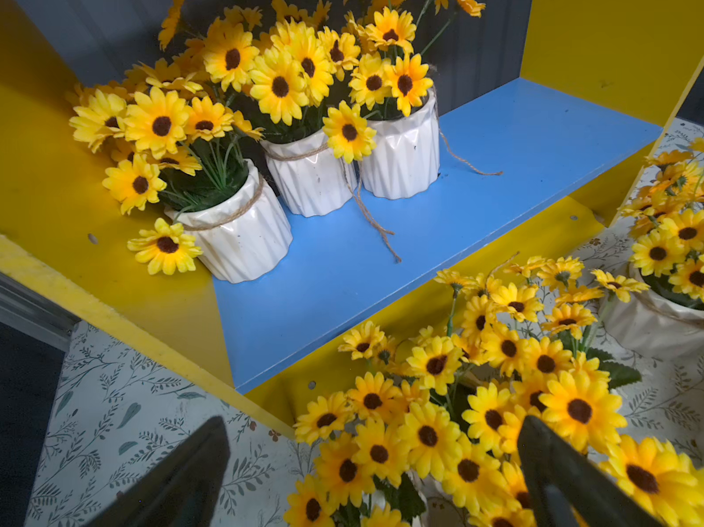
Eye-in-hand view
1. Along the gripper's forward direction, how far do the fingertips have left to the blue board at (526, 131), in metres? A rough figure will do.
0.33
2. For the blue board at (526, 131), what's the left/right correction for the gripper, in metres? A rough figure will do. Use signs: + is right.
+0.19
